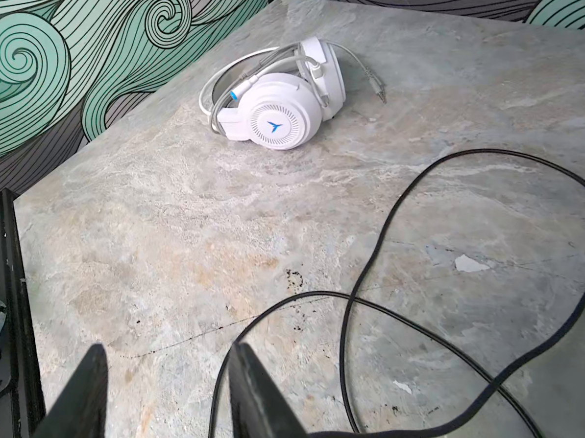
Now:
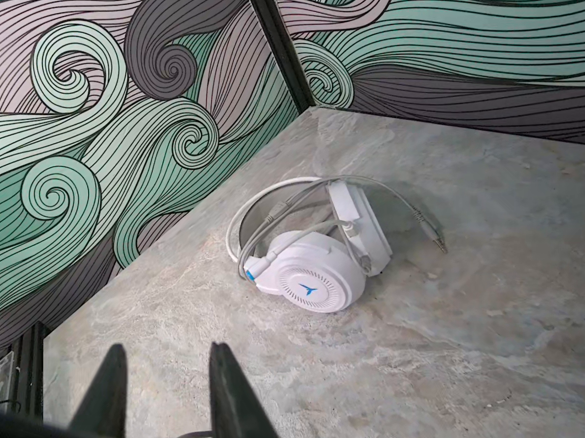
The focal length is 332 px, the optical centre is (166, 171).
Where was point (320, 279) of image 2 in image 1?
[286, 114]
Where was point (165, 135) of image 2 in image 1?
[139, 6]
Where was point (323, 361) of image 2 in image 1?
[278, 185]
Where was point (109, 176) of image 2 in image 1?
[79, 44]
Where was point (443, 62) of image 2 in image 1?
out of view
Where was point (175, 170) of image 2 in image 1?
[146, 47]
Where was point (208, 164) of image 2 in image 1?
[179, 44]
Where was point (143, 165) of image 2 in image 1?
[115, 36]
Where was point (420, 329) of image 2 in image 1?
[357, 155]
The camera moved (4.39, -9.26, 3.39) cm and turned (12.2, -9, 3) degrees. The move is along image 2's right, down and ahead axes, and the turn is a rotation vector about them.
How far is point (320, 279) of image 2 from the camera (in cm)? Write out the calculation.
Same point in image 1: (286, 114)
Lens distortion: small, but non-square pixels can throw off triangulation
Estimated depth ≈ 33.5 cm
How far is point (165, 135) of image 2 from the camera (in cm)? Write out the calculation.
Same point in image 1: (139, 6)
Lens distortion: small, but non-square pixels can throw off triangulation
Estimated depth ≈ 68.8 cm
